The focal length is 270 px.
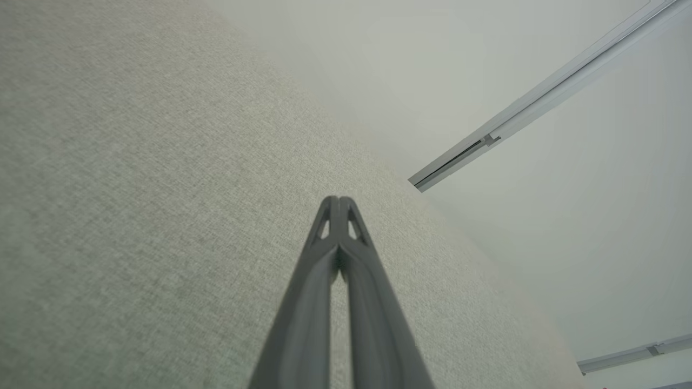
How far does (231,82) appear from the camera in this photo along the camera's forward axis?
261 millimetres

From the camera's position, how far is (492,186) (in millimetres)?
752

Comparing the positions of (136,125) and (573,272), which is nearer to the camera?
(136,125)

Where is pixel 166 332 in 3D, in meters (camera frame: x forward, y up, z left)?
(0.117, -0.068, 0.083)

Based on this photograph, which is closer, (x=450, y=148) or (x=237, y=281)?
(x=237, y=281)

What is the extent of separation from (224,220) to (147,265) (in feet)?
0.155

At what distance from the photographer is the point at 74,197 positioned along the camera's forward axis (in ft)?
0.400

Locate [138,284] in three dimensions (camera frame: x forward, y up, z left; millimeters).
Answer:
(120, -47, 98)

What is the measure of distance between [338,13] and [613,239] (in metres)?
0.987

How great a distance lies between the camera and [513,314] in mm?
389

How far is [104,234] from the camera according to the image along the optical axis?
122 mm

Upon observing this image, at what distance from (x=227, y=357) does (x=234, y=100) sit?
20.7 cm

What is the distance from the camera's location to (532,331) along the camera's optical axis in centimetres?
40.6

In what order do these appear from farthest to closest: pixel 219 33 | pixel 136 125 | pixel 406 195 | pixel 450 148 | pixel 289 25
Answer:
pixel 450 148
pixel 289 25
pixel 406 195
pixel 219 33
pixel 136 125

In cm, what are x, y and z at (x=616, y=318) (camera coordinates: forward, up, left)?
(91.3, -49.5, -97.2)

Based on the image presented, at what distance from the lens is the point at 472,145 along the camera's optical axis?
0.711m

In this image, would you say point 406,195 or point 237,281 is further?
point 406,195

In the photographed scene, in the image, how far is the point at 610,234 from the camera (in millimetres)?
748

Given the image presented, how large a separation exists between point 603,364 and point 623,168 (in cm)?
95.5

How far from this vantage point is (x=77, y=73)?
159 mm

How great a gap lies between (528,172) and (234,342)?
800 millimetres

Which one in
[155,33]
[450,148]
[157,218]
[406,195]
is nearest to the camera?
[157,218]

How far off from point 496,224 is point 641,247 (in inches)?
16.74
